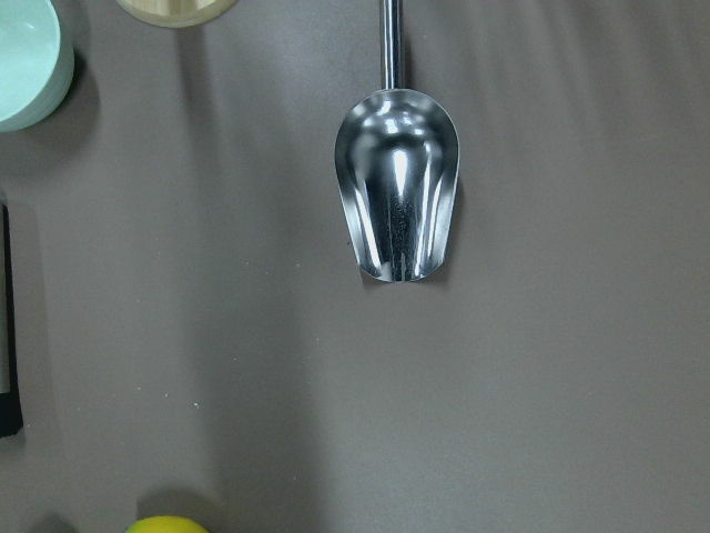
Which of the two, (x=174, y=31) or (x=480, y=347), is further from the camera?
(x=174, y=31)

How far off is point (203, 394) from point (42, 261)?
18.6 centimetres

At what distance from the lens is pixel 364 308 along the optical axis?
42.2cm

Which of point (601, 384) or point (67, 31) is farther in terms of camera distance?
point (67, 31)

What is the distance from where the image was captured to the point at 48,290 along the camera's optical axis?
1.460 ft

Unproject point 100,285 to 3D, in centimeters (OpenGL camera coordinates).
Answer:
(-22.1, -1.8, -44.2)

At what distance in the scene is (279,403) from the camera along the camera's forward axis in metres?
0.42

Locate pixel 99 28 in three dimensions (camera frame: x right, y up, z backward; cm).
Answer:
(-23.5, 21.6, -46.8)

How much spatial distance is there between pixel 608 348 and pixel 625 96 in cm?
20.7

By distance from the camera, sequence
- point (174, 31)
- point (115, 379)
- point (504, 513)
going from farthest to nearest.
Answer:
point (174, 31) > point (115, 379) > point (504, 513)

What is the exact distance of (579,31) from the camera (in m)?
0.43

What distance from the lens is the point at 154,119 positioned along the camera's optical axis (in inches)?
17.88

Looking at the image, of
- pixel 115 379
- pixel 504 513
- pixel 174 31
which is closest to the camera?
pixel 504 513

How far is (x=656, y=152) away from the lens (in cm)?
41.6

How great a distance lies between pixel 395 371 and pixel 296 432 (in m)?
0.09

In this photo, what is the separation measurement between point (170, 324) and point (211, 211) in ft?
0.34

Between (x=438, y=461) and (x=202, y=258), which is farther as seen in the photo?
(x=202, y=258)

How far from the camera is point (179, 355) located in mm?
430

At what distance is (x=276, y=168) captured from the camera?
440 mm

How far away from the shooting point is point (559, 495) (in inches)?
15.54

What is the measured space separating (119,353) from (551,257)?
0.37 metres

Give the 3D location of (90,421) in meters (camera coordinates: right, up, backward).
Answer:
(-0.223, -0.131, -0.430)

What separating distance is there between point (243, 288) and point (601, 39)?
1.201ft
